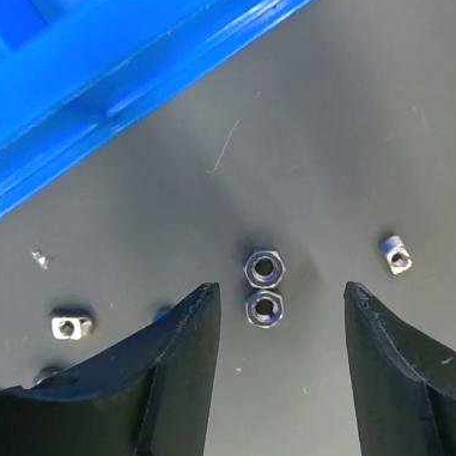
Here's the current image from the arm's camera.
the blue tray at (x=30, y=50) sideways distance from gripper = Left 0.039 metres.
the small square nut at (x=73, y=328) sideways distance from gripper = Left 0.073 metres.
